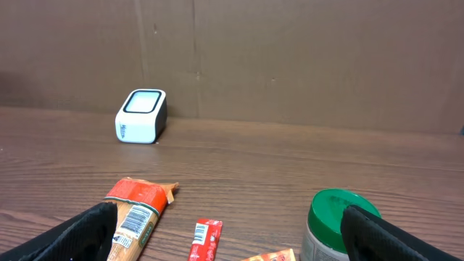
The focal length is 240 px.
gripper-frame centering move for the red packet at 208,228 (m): left: 0.029, down: 0.170
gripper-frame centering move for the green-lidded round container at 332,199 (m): right: 0.105, down: 0.096
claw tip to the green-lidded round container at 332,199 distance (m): 0.186
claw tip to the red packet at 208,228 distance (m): 0.229
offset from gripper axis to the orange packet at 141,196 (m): left: 0.123, down: 0.146
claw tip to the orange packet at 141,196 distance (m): 0.262
